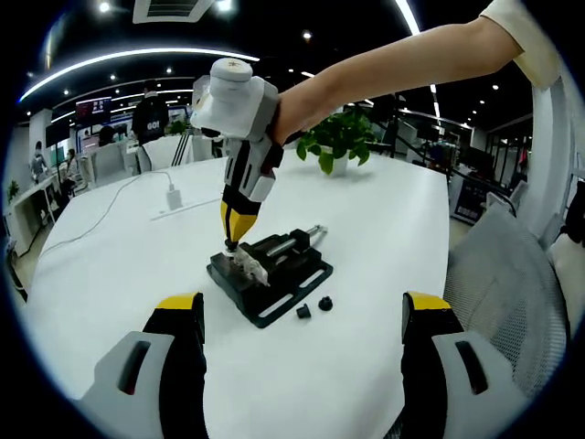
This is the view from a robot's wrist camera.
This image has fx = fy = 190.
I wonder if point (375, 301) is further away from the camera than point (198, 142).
no

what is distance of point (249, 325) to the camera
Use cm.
19.7 centimeters

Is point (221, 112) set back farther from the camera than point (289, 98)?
no

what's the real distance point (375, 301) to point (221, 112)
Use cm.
29.2 centimeters

